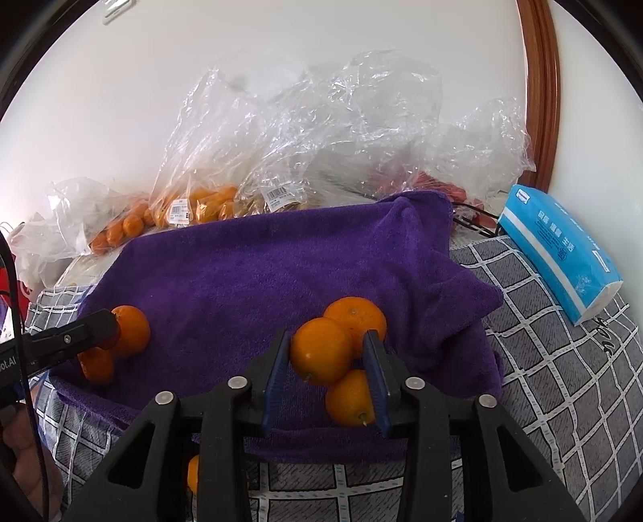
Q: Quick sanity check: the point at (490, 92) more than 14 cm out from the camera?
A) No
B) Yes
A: B
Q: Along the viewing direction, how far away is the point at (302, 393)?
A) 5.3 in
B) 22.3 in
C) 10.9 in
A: A
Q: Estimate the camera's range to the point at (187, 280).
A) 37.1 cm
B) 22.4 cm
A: B
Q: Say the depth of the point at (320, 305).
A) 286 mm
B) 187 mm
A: B
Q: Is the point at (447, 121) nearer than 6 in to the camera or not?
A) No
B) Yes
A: A
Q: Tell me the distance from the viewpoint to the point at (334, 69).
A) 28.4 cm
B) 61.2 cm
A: A
